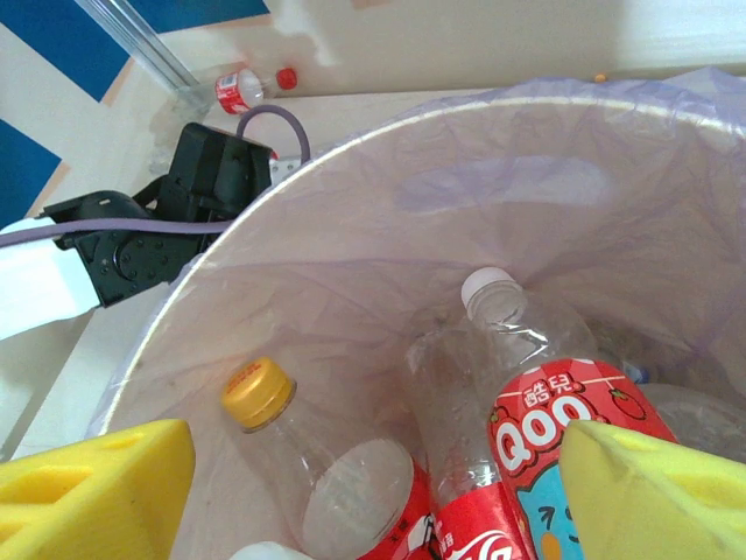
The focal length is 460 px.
object width the yellow cap @ 260,390: 3 centimetres
front-most of the white-labelled bottle @ 347,487, the bin @ 599,191: The bin
the white cap @ 491,274 vs the Coca-Cola bottle @ 474,519 nearer camera: The Coca-Cola bottle
